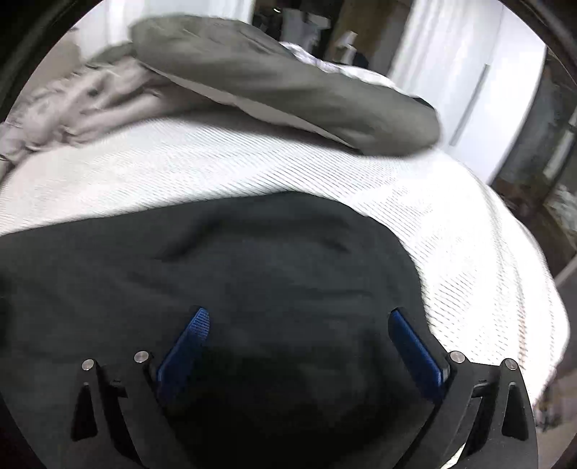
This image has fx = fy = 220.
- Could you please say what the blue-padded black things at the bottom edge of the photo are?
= They are the fingers of the gripper.
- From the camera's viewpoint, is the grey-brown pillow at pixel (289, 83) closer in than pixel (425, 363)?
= Nope.
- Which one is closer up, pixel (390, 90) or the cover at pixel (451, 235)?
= cover at pixel (451, 235)
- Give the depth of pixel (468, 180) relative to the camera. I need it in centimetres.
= 45.1
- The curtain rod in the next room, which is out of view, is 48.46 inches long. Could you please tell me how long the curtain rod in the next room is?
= The curtain rod in the next room is 48.46 inches long.
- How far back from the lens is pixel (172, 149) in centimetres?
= 28.1
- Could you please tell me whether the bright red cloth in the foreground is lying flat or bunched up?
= The cloth in the foreground is actually black rather than red, and it lies spread out with some soft folds.
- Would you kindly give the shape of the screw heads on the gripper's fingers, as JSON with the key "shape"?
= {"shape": "round"}
